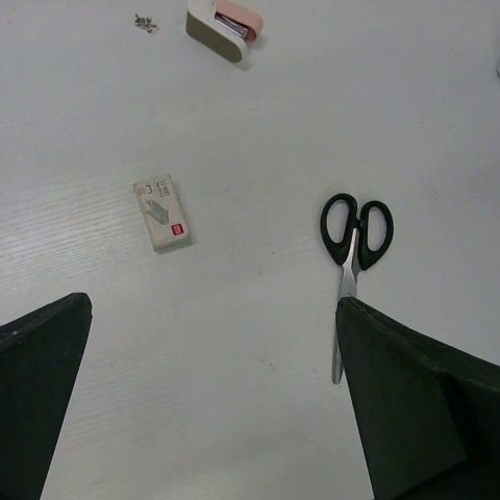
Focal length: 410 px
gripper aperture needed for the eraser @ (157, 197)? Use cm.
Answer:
The eraser @ (157, 197): about 2.9 centimetres.
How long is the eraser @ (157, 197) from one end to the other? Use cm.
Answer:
Best guess, 5.6 centimetres.
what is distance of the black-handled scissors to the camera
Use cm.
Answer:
It's about 34.2 centimetres away.
